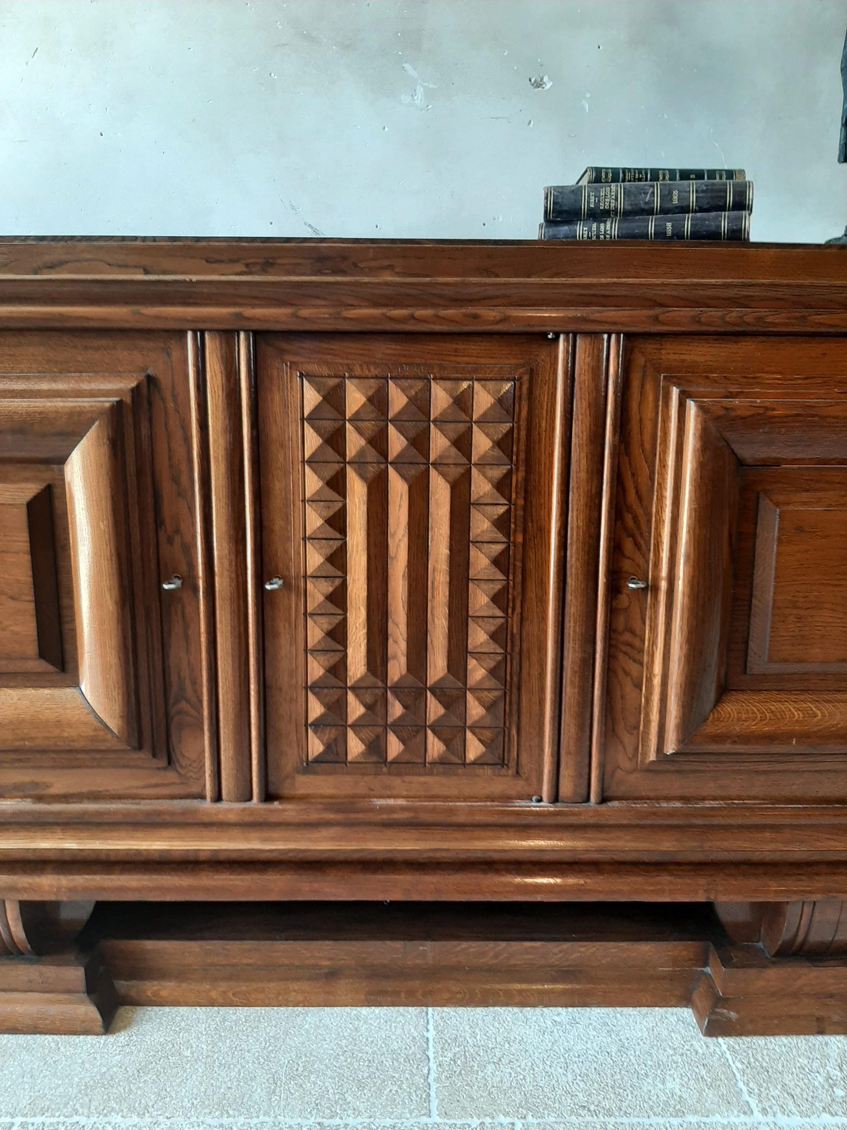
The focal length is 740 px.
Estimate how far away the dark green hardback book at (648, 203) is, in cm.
76.8
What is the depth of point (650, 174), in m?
0.803
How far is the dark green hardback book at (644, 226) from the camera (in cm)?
75.9
